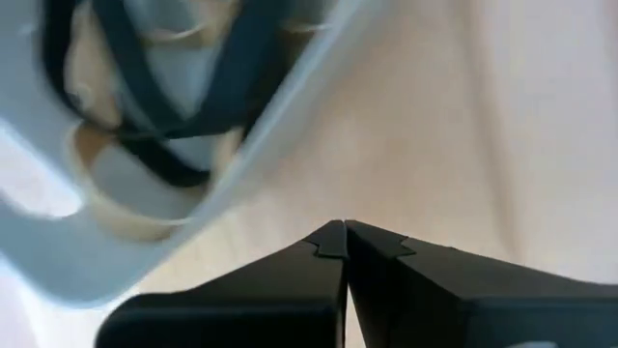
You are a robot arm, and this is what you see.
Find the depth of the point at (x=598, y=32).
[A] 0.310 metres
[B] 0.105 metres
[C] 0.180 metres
B
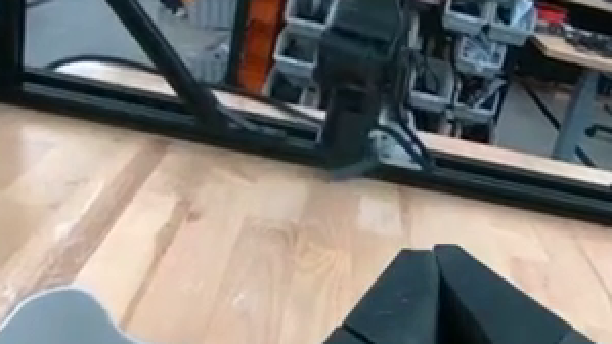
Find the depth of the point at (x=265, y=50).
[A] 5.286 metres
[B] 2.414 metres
B
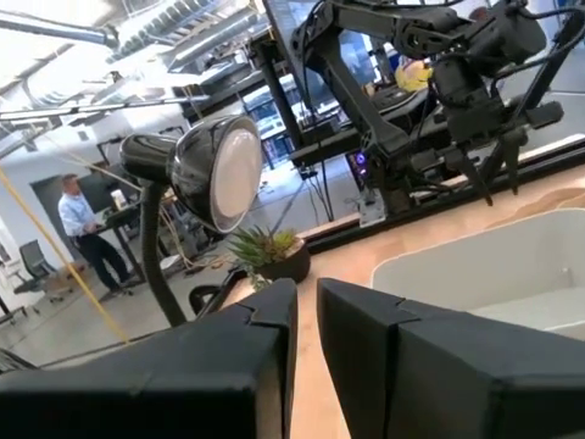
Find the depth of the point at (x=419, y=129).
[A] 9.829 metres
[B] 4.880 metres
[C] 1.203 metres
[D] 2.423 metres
C
